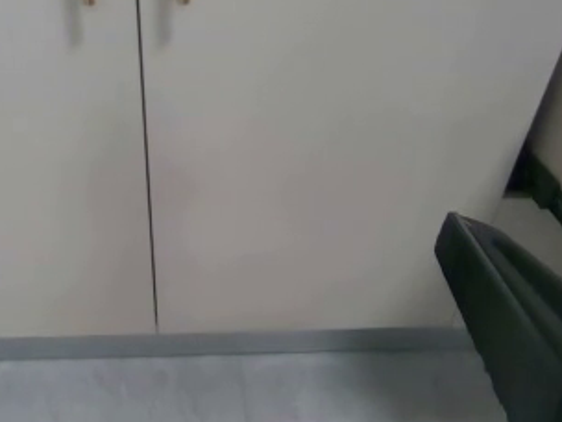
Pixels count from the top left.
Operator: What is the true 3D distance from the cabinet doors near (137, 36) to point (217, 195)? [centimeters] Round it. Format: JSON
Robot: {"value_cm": 20}
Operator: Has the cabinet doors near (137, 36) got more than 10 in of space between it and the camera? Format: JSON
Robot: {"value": true}
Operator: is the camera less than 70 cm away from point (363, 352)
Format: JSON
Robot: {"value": false}
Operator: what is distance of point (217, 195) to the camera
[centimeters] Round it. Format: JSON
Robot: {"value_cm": 70}
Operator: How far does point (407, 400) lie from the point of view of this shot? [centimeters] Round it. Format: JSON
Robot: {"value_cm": 92}
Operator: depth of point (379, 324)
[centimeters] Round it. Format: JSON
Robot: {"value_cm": 88}
